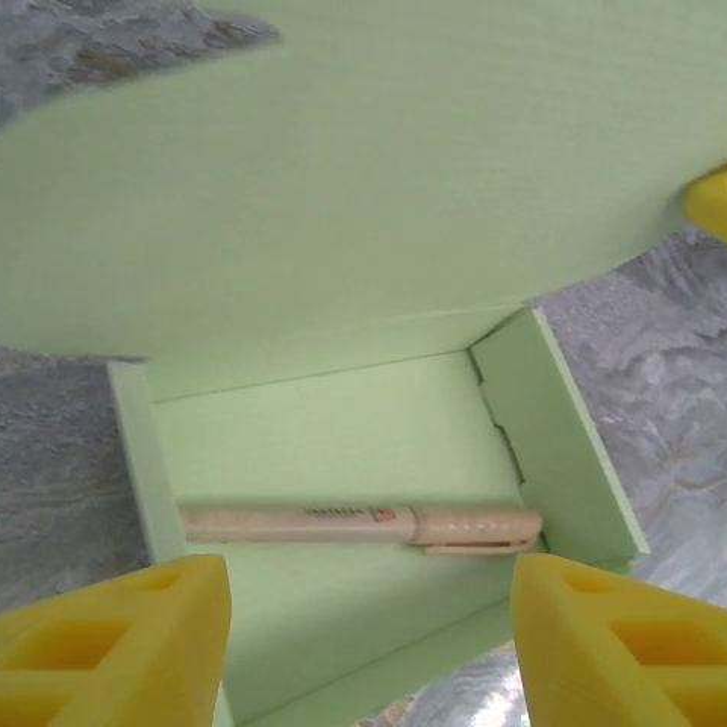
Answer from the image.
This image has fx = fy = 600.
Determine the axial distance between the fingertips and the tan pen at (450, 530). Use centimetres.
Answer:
About 9.8cm
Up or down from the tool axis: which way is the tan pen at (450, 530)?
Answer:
Down
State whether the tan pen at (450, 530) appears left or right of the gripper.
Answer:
Right
